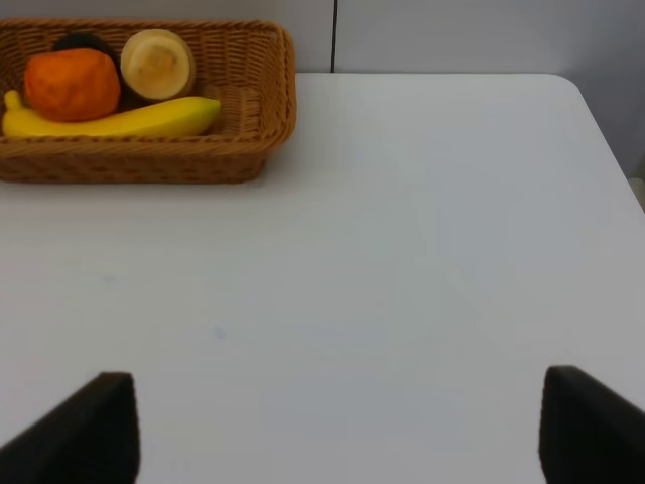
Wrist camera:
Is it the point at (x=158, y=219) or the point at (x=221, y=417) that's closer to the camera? the point at (x=221, y=417)
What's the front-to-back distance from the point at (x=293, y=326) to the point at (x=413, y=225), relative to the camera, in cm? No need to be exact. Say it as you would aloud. seven centimetres
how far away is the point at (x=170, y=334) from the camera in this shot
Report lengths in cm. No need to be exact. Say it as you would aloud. forty-four centimetres
